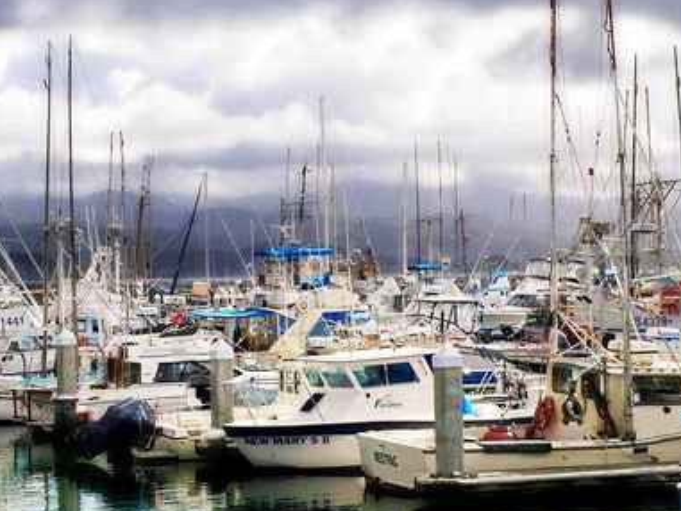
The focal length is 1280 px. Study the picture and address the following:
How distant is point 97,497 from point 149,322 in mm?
29958

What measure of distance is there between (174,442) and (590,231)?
1160cm

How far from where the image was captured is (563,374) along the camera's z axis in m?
28.0

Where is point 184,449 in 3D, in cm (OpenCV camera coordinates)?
(-397, 495, 3250)

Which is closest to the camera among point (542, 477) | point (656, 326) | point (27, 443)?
point (542, 477)

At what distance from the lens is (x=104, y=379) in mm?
41070

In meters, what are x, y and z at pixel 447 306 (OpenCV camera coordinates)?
(5.36, 2.56, 64.56)

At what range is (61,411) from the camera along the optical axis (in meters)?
36.6

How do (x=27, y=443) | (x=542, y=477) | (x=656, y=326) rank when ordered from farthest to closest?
(x=656, y=326) > (x=27, y=443) > (x=542, y=477)

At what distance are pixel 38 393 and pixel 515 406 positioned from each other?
15596 millimetres

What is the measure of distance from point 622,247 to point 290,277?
32.5 meters

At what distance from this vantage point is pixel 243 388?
3508 centimetres

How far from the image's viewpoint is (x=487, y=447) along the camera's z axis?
86.3 ft

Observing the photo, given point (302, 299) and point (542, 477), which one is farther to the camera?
point (302, 299)

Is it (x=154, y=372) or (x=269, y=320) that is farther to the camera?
(x=269, y=320)

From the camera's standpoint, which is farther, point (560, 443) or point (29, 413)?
point (29, 413)

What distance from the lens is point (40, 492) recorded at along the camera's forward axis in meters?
30.2

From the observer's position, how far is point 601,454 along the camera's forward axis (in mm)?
26353

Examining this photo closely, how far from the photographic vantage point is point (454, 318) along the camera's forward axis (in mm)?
60489

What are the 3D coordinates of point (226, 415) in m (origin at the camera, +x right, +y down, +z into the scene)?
(-2.93, 4.10, 32.65)

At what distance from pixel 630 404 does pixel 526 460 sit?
2521 millimetres

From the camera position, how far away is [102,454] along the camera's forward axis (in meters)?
33.6

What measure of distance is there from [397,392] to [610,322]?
1004 inches
